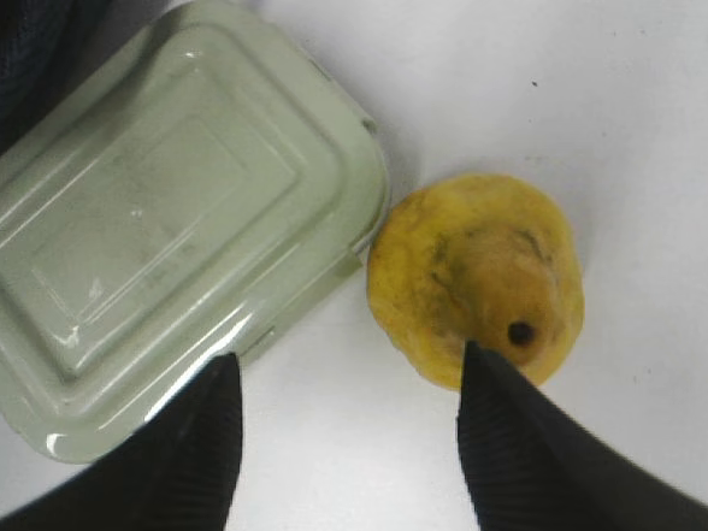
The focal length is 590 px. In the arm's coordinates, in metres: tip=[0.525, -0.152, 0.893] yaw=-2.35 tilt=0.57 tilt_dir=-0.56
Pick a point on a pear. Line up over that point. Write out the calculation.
Pear: pixel (475, 271)
Spot straight below the gripper: (383, 367)
Gap right in the picture ~ 0.028 m
Gap up in the picture ~ 0.028 m
Picture right, in the arm's axes = (cos(yaw), sin(yaw)) = (cos(-2.35), sin(-2.35)) = (-0.703, -0.711)
Picture up, in the arm's axes = (-sin(yaw), cos(yaw)) = (0.711, -0.703)
Move = gap right * picture right + gap up * picture up = 0.028 * (-0.703, -0.711) + 0.028 * (0.711, -0.703) = (0.000, -0.040) m
Goal = tip + move = (0.525, -0.152) + (0.000, -0.040) = (0.525, -0.192) m
Distance to move = sqrt(0.000**2 + (-0.040)**2) = 0.040 m
Lined up already (within 0.02 m)? 0.040 >= 0.02, so no
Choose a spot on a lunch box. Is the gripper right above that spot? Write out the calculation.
Lunch box: pixel (163, 230)
Spot straight below the gripper: (383, 367)
Gap right in the picture ~ -0.063 m
Gap up in the picture ~ 0.044 m
Picture right, in the arm's axes = (cos(yaw), sin(yaw)) = (cos(-2.35), sin(-2.35)) = (-0.703, -0.711)
Picture up, in the arm's axes = (-sin(yaw), cos(yaw)) = (0.711, -0.703)
Move = gap right * picture right + gap up * picture up = -0.063 * (-0.703, -0.711) + 0.044 * (0.711, -0.703) = (0.076, 0.014) m
Goal = tip + move = (0.525, -0.152) + (0.076, 0.014) = (0.601, -0.138) m
Distance to move = sqrt(0.076**2 + 0.014**2) = 0.077 m
Lined up (within 0.02 m)? 0.077 >= 0.02, so no
